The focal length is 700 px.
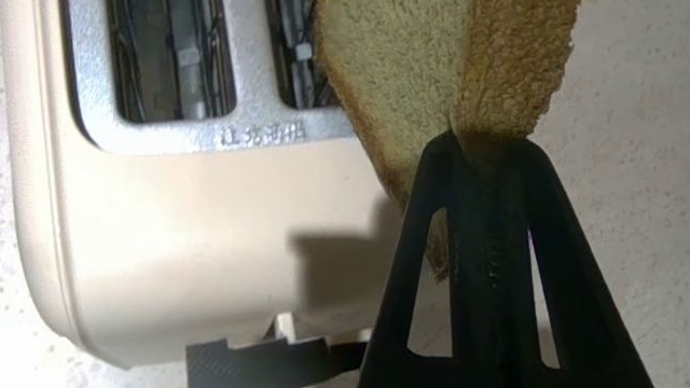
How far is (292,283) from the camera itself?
191 millimetres

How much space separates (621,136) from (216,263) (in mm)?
313

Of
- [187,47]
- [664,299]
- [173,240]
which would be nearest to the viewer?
[173,240]

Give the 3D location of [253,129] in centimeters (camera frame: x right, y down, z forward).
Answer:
(-2.5, -1.8, 19.5)

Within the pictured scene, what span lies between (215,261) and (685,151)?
348 millimetres

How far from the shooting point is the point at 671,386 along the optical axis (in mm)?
385

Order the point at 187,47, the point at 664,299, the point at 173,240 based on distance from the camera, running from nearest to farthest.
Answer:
the point at 173,240 → the point at 187,47 → the point at 664,299

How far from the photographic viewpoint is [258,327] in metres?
0.198

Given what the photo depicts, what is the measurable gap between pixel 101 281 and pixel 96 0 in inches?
3.02

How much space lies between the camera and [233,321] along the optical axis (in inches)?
7.63

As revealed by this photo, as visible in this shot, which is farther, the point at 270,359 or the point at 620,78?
the point at 620,78

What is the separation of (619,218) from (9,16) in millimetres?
334

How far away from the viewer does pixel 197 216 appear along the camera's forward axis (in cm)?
18.4

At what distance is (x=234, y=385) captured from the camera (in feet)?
0.642

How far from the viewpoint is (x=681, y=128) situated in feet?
1.401

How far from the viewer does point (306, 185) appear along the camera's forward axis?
7.53 inches

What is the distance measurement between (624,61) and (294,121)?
1.006 ft

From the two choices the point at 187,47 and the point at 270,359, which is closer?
the point at 270,359

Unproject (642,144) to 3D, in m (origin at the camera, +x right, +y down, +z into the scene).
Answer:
(0.184, -0.031, 0.418)

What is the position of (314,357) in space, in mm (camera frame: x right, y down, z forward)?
(-8, 46, 201)

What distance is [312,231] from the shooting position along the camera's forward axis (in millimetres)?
189
